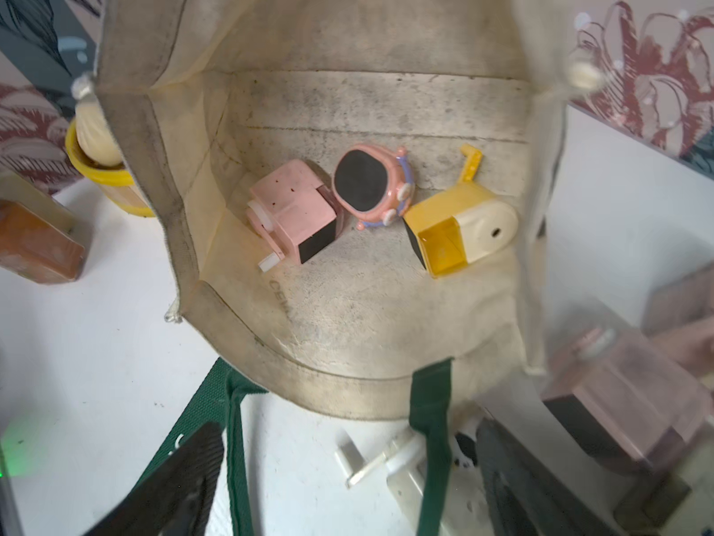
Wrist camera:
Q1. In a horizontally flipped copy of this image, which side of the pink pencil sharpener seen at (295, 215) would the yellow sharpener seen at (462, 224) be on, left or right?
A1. left

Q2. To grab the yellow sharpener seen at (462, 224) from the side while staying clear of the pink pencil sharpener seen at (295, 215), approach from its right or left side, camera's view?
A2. right

